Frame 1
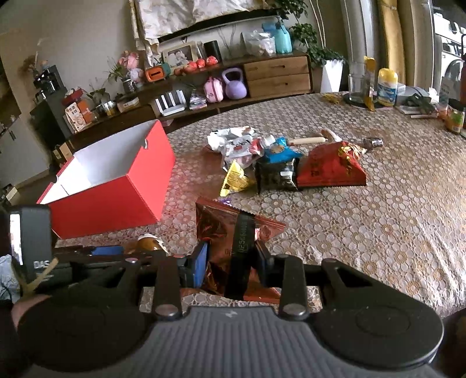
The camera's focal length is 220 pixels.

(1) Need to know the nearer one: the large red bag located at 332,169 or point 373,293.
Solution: point 373,293
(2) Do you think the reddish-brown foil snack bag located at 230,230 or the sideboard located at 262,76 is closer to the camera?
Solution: the reddish-brown foil snack bag
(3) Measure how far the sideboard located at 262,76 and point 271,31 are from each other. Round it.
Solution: approximately 43 cm
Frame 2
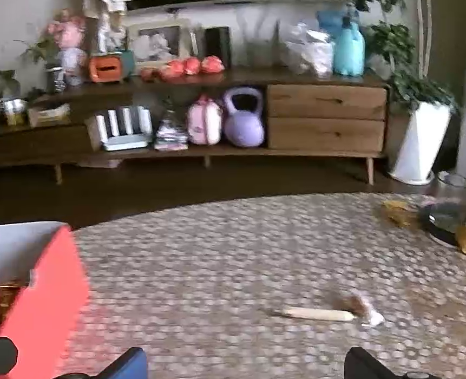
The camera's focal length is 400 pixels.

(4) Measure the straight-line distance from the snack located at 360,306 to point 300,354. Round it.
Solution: approximately 10 cm
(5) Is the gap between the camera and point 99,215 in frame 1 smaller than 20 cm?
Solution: no
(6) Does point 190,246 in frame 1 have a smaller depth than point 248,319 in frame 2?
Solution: yes
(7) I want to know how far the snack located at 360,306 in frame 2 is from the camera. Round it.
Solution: approximately 44 cm
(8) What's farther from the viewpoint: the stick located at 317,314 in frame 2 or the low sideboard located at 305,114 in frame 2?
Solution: the low sideboard
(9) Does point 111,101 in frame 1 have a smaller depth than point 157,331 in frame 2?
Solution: no
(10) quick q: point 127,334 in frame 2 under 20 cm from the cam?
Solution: no
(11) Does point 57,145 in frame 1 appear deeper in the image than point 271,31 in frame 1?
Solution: yes
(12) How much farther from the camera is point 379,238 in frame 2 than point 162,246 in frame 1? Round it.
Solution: 28 cm
